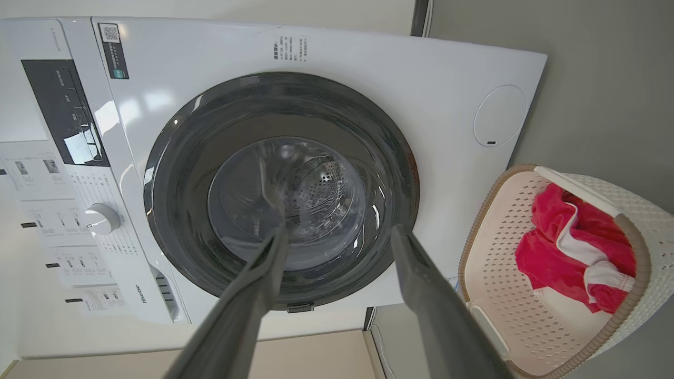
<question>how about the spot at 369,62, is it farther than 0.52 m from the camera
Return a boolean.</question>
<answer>false</answer>
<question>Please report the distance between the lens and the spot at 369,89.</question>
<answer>0.380 m</answer>
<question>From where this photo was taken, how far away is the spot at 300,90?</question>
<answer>0.355 m</answer>
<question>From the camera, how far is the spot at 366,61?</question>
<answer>0.360 m</answer>
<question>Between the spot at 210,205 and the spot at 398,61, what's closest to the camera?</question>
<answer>the spot at 398,61</answer>
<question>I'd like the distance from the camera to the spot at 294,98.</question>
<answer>0.359 m</answer>
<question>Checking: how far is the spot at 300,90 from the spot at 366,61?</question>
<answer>0.101 m</answer>
